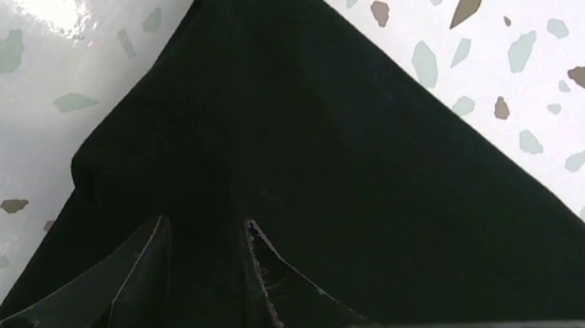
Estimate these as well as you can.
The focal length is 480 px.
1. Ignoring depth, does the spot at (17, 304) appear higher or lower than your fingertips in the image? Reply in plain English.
In the image, the spot at (17, 304) appears lower than the fingertips.
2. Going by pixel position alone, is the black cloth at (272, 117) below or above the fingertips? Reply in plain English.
In the image, the black cloth at (272, 117) is above the fingertips.
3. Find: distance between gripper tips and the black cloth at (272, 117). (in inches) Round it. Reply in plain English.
The distance from the fingertips to the black cloth at (272, 117) is 2 inches.
